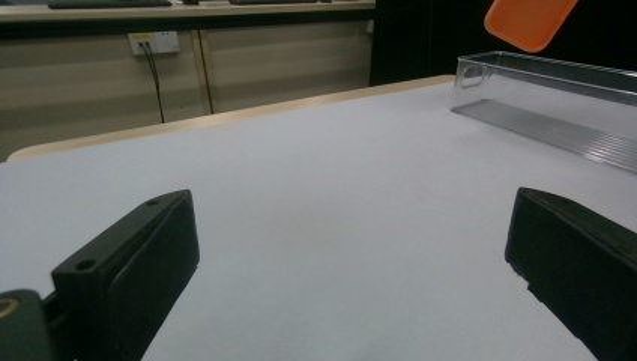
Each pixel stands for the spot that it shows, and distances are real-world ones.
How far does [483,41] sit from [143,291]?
148.5 centimetres

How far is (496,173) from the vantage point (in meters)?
0.319

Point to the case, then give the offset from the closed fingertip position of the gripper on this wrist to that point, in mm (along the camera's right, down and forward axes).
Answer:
[529,18], offset (216, -181, 234)

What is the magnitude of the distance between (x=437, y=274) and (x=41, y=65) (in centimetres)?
144.4

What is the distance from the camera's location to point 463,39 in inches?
52.22

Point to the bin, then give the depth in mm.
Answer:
(555,97), 367 mm

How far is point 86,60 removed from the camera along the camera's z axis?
1172 mm

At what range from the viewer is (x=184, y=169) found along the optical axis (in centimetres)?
32.5

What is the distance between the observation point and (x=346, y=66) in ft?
6.045

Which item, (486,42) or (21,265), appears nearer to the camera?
(21,265)

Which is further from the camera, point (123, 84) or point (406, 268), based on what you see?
point (123, 84)

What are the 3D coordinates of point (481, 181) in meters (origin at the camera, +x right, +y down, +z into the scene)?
(0.153, 0.000, 0.306)

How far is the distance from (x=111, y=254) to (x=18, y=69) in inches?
57.61

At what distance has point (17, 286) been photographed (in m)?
0.199

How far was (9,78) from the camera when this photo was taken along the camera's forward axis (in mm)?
1085

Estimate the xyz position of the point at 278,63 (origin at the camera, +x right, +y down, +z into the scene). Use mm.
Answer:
(-200, -577, 1607)

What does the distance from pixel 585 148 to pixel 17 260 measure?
1.732 ft

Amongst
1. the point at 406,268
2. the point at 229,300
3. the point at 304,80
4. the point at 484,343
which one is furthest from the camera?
the point at 304,80

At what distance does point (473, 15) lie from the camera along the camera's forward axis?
126.2 centimetres
